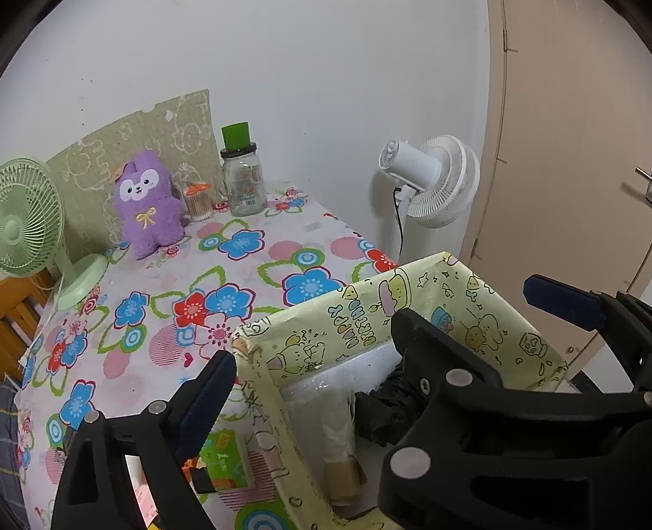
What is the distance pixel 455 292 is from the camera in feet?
0.71

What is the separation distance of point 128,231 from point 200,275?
0.707 ft

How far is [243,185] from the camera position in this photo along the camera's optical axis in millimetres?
478

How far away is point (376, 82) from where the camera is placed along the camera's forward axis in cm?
61.7

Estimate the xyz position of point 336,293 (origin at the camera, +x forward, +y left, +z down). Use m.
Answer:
(0.189, -0.008, 0.020)

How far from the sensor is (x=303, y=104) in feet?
1.88

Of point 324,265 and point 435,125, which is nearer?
point 324,265

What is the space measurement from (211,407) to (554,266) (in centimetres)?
120.2

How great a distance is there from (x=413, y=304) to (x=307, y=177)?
56.2cm

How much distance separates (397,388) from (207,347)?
0.21 metres

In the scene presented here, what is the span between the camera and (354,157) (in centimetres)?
73.4

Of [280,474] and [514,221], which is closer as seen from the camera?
[280,474]

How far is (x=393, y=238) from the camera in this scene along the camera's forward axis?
39.92 inches

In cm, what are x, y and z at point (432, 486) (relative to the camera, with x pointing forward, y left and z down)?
(3.0, -1.8, 3.7)

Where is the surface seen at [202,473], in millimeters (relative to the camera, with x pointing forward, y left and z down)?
(140, 100, 162)

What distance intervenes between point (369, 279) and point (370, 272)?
0.16 m

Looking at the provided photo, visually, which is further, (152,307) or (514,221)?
(514,221)

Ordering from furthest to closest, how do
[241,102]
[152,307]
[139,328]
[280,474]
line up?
1. [241,102]
2. [152,307]
3. [139,328]
4. [280,474]

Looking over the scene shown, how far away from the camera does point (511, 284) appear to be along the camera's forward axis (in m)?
1.04

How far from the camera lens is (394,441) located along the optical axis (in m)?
0.15

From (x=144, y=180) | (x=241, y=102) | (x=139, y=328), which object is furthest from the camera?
(x=241, y=102)

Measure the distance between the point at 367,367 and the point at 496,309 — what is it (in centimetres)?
12.8

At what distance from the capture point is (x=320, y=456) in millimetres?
168
